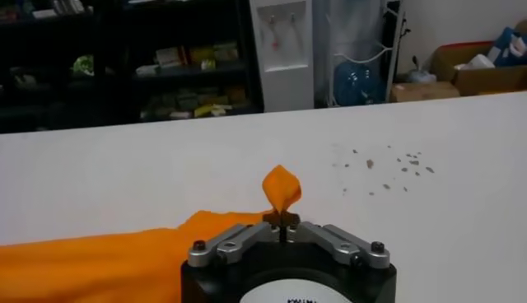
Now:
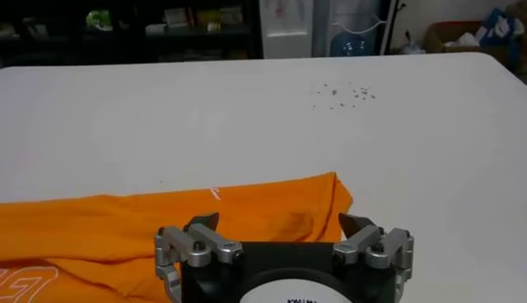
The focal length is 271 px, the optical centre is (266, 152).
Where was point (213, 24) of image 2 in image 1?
[207, 61]
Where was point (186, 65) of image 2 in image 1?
[164, 126]
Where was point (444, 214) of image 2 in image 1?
out of view
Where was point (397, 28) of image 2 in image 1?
[403, 54]
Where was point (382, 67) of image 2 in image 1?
[427, 117]
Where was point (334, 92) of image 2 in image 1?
[369, 162]
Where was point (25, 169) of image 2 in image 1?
out of view
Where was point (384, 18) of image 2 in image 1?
[390, 45]
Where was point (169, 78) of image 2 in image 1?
[139, 147]
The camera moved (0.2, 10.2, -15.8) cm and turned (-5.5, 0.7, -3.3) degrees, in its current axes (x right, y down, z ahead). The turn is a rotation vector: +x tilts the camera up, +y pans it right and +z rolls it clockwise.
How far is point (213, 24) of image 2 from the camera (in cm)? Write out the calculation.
Same point in image 1: (207, 61)
Lens distortion: small
Without the rotation = (207, 61) rotated by (5.5, -0.7, 3.3) degrees = (207, 27)
Parallax in x = 207 - 213 = -6 px, too small to triangulate
Depth by eye ≈ 171.4 cm
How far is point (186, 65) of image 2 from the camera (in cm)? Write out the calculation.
Same point in image 1: (164, 126)
Lens distortion: small
Without the rotation = (164, 126) rotated by (5.5, -0.7, 3.3) degrees = (161, 93)
Parallax in y = 93 - 65 = 28 px
Pixels from centre = 93 - 152 = -59 px
Depth = (focal length · move down - pixels from centre · move ahead) / parallax = (271 · 10.2 - (-59) · (-15.8)) / 28 = (2764.2 - 932.2) / 28 = 1832 / 28 = 65.4 cm
